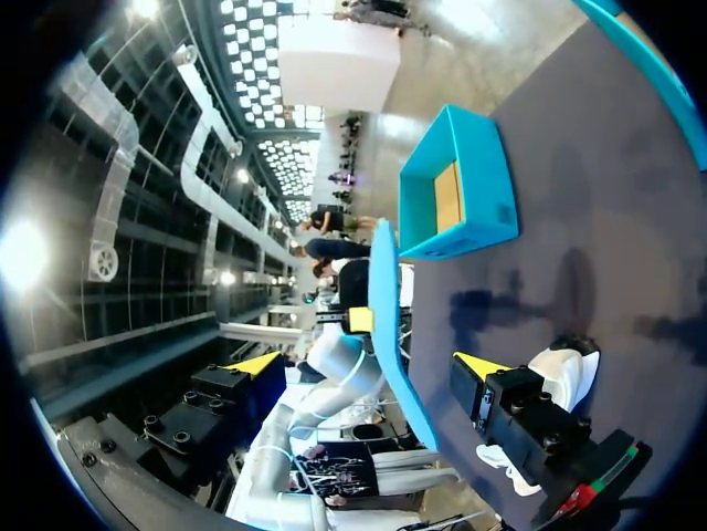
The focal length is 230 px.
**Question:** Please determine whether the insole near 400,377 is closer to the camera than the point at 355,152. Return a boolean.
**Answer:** True

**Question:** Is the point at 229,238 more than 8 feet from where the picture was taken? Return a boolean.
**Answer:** True

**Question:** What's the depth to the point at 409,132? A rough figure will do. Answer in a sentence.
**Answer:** Its depth is about 10 feet.

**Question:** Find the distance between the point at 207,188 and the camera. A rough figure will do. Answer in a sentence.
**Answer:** It's about 15 feet away.

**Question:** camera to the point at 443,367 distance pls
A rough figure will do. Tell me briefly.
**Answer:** 2 feet.

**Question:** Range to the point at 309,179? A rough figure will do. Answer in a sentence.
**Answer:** The point at 309,179 sits about 23 feet away.

